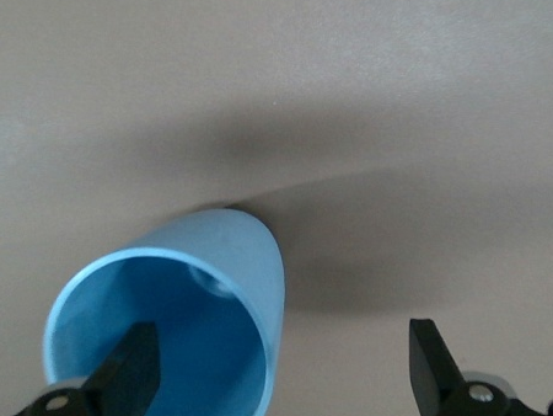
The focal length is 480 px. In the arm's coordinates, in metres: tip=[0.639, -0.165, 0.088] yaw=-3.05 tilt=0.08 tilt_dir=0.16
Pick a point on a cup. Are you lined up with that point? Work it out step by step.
Cup: at (226, 362)
Going straight down, the gripper lands at: (283, 334)
Error right in the picture ≈ -0.031 m
Error up in the picture ≈ -0.032 m
Picture right, in the arm's axes = (cos(yaw), sin(yaw)) = (cos(-3.05), sin(-3.05)) = (-0.996, -0.091)
Picture up, in the arm's axes = (-sin(yaw), cos(yaw)) = (0.091, -0.996)
Move = error right × picture right + error up × picture up = -0.031 × (-0.996, -0.091) + (-0.032) × (0.091, -0.996) = (0.028, 0.035) m
Target = tip + move = (0.639, -0.165) + (0.028, 0.035) = (0.667, -0.130) m
Distance to move = √(0.028² + 0.035²) = 0.045 m
Lined up (within 0.02 m)? 0.045 ≥ 0.02, so no
